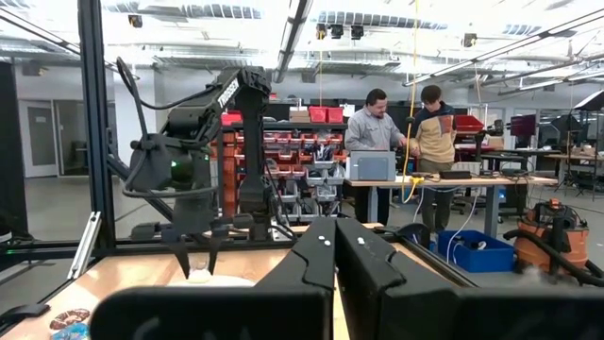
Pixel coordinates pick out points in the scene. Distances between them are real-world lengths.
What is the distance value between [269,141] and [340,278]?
2168 millimetres

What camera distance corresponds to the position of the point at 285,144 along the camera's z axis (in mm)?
2243

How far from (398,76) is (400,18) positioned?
1428mm

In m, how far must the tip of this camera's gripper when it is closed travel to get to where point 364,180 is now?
2.190

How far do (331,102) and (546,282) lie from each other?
3.470 meters

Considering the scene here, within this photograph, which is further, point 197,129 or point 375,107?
point 375,107

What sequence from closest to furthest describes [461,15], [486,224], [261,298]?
[261,298] < [486,224] < [461,15]

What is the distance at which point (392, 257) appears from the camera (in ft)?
0.232

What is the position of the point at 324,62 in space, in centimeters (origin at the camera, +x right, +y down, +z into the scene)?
(32.4, -165.4, 466.3)

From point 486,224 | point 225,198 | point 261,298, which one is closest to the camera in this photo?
point 261,298

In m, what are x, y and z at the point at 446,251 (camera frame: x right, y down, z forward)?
(1.202, 0.672, 2.538)

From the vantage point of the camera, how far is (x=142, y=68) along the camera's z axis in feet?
15.281

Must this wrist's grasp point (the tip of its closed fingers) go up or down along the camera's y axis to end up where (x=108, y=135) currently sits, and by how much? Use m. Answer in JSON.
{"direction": "up", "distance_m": 0.098}

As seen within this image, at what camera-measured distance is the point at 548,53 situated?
14.556 ft

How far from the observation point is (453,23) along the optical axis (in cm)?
374.3

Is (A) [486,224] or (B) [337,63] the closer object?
(A) [486,224]

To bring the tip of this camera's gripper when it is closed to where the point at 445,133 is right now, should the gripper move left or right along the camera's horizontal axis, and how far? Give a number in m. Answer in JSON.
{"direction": "right", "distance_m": 1.155}

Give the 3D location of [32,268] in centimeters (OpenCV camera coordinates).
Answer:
(-218.9, 78.9, 244.8)

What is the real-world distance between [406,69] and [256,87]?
466.1cm

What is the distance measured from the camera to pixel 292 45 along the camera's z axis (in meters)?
4.116

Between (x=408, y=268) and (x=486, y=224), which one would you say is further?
(x=486, y=224)

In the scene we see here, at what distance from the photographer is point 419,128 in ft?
8.324

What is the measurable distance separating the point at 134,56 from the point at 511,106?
5.913 metres

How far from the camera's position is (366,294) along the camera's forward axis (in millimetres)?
68

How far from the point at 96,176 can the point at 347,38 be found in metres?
4.349

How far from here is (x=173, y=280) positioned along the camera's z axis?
581 millimetres

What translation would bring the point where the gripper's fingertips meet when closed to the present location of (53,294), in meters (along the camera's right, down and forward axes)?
(-0.442, 0.194, 0.413)
